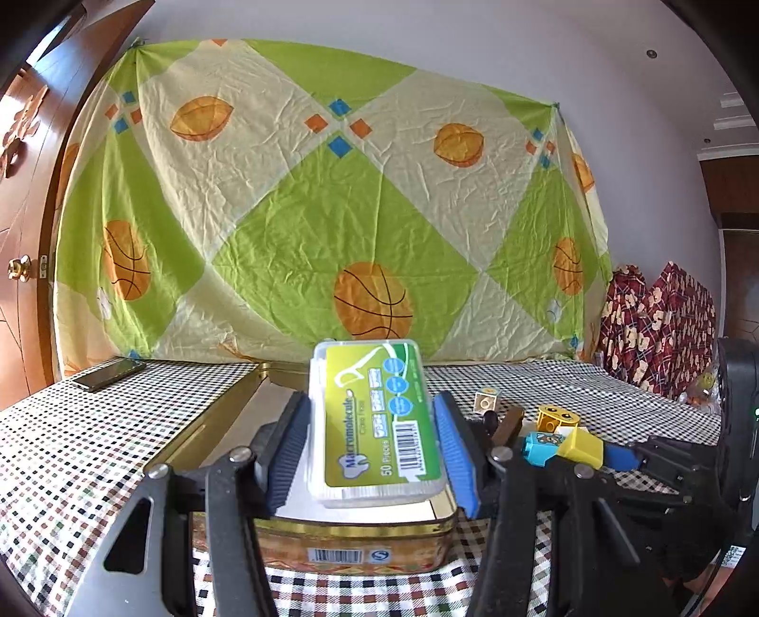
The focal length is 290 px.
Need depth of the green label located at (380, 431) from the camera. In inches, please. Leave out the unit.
4.2
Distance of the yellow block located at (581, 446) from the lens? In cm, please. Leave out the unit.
14.0
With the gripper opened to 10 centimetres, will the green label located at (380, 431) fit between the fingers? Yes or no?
Yes
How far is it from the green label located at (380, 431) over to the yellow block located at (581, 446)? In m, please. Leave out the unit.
0.143
